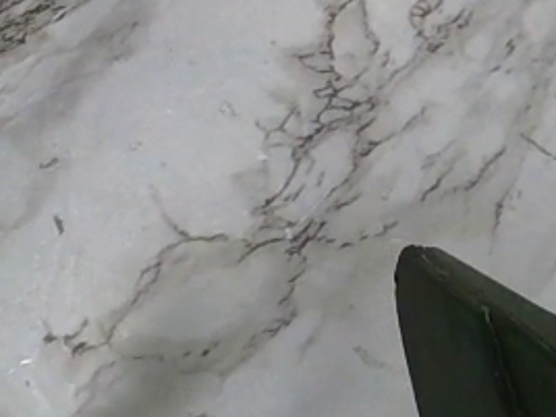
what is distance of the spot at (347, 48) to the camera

0.26 m

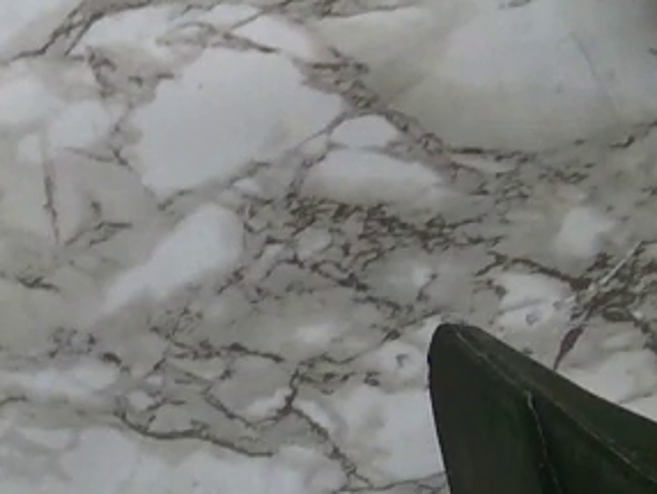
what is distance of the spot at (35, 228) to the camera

0.23 m

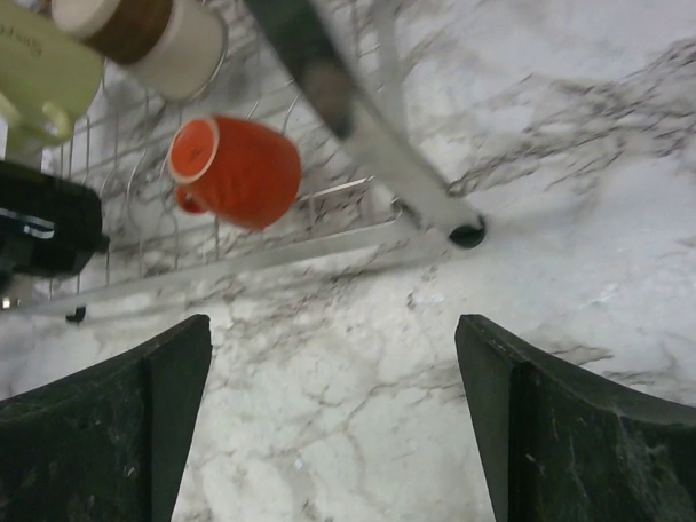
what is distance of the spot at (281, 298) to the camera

0.33 m

